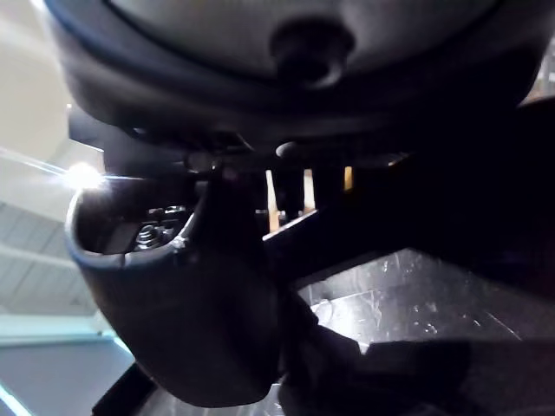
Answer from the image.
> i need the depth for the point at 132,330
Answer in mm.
About 62 millimetres.
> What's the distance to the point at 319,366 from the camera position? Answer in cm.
8.4 centimetres or so.
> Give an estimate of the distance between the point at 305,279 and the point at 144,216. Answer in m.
~0.063 metres
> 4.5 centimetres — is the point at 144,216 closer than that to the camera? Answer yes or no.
No.
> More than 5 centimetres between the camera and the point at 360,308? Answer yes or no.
Yes.
